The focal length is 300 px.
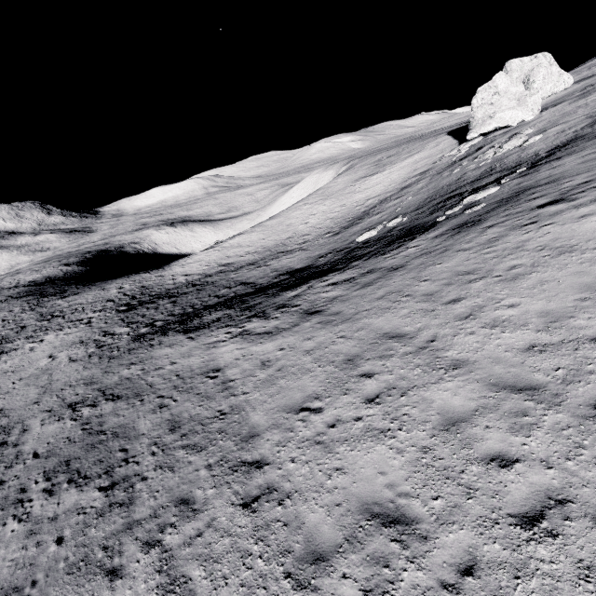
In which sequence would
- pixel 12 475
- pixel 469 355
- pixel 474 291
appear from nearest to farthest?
pixel 469 355 → pixel 474 291 → pixel 12 475

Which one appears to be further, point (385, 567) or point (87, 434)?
point (87, 434)

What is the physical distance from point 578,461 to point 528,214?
38.0 ft

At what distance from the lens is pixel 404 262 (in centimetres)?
1566

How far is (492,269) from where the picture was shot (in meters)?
11.2

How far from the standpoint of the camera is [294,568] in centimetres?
591

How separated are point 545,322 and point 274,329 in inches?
444

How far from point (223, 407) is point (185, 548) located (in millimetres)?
4740

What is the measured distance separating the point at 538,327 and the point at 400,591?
708cm

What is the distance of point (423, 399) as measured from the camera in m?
7.87

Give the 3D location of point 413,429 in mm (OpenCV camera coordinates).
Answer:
(2834, 3221, 7285)

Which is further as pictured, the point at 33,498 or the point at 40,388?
the point at 40,388

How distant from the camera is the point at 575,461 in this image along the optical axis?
5.41 meters

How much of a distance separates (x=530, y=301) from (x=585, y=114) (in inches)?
1050

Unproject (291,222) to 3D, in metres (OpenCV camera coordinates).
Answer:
(-1.21, -13.13, 51.56)

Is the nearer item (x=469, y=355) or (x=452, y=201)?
(x=469, y=355)

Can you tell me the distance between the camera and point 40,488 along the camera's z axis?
1124 cm

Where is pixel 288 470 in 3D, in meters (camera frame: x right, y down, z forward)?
(-0.26, 4.57, 7.88)

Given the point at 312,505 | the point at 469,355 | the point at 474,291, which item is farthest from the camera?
the point at 474,291

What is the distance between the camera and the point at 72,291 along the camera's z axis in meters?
54.5

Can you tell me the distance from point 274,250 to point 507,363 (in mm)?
36741

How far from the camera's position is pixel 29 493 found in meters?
11.2

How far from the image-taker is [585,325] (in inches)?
297
